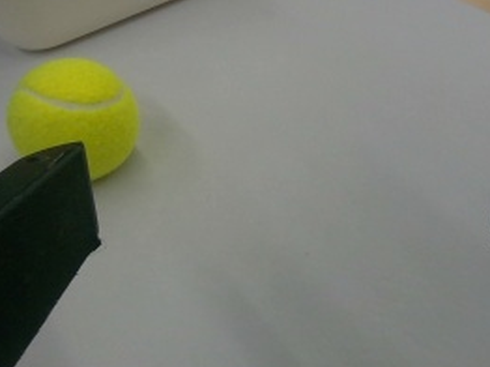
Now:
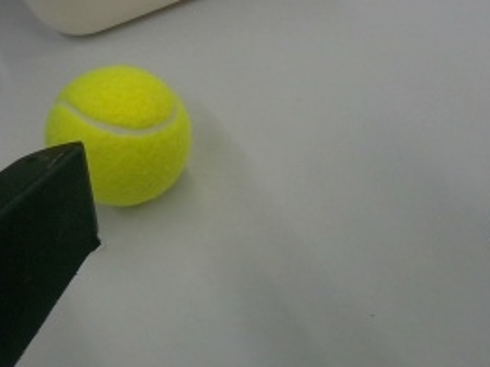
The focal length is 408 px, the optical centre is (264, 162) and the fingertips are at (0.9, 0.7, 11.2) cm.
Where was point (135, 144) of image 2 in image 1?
[86, 117]
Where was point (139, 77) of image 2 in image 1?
[89, 64]
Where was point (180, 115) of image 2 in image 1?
[127, 95]
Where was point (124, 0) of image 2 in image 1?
[77, 16]
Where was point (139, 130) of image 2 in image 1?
[89, 105]
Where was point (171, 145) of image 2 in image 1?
[119, 119]
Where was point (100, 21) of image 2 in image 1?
[56, 36]
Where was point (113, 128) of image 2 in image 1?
[65, 104]
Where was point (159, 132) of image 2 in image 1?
[108, 107]
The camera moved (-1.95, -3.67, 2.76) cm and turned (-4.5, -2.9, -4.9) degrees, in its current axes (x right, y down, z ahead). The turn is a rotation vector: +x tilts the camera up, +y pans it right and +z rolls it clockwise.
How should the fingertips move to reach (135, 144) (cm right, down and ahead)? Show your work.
Match in image 1: (86, 117)
Lens distortion: small
With the camera's turn undone = (86, 117) rotated by (4.5, 2.9, 4.9) degrees = (114, 71)
Shift in y = 71 - 144 = -73 px
Pixels from centre = 71 - 162 = -91 px
Depth = (focal length × move down - pixels from centre × move ahead) / shift = (408 × (-3.67) - (-91) × 2.76) / (-73) = (-1497.36 - (-251.16)) / (-73) = -1246.2 / (-73) = 17.1 cm
Right of the camera = (x - centre x) × depth / focal length = (135 - 264) × 17.1 / 408 = -5.4 cm
Down from the camera = (y - centre y) × depth / focal length = (144 - 162) × 17.1 / 408 = -0.8 cm
Offset = (right, down, depth) - fingertips = (-5.4, -0.8, 17.1) - (0.9, 0.7, 11.2) = (-6.3, -1.5, 5.9) cm
Between the fingers? no
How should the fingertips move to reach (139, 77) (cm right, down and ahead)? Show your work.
Match in image 1: (89, 64)
Lens distortion: small
With the camera's turn undone = (89, 64) rotated by (4.5, 2.9, 4.9) degrees = (119, 18)
Shift in y = 18 - 77 = -59 px
Pixels from centre = 18 - 162 = -144 px
Depth = (focal length × move down - pixels from centre × move ahead) / shift = (408 × (-3.67) - (-144) × 2.76) / (-59) = (-1497.36 - (-397.44)) / (-59) = -1099.92 / (-59) = 18.6 cm
Right of the camera = (x - centre x) × depth / focal length = (139 - 264) × 18.6 / 408 = -5.7 cm
Down from the camera = (y - centre y) × depth / focal length = (77 - 162) × 18.6 / 408 = -3.9 cm
Offset = (right, down, depth) - fingertips = (-5.7, -3.9, 18.6) - (0.9, 0.7, 11.2) = (-6.6, -4.6, 7.4) cm
Between the fingers? no
